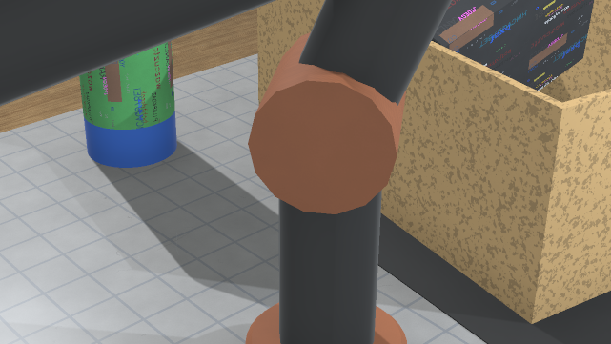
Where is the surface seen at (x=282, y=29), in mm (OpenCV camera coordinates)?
(-22, -135, 900)

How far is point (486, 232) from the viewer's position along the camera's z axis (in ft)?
2.334

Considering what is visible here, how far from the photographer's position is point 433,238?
30.41 inches

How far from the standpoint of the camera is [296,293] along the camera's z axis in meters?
0.578

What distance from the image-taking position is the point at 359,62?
49.8 centimetres

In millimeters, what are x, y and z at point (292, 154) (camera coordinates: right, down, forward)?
(-7, -9, 515)

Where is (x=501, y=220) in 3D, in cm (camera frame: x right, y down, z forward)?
(14.2, 3.5, 69.3)

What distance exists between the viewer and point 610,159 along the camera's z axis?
663mm

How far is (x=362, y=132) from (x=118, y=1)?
0.467 ft

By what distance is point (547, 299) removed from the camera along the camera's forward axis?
2.267ft

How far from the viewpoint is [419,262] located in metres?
0.762

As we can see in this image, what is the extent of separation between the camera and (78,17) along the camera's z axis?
467 millimetres

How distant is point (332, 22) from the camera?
0.500 metres
